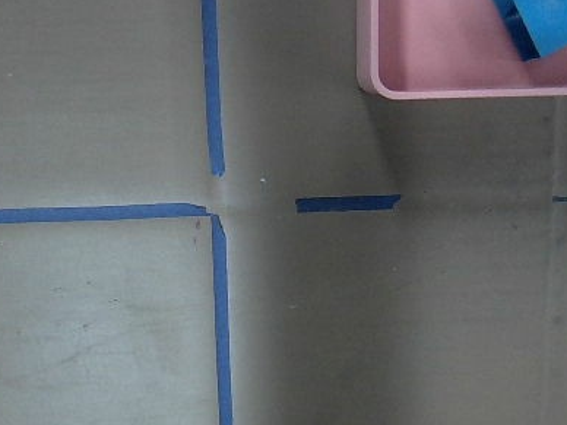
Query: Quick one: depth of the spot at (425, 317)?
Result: 19.7 inches
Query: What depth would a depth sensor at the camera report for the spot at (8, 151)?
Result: 18.5 inches
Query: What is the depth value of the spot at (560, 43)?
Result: 17.5 inches
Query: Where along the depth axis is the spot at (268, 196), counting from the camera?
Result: 19.0 inches
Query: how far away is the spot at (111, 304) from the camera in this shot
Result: 19.2 inches
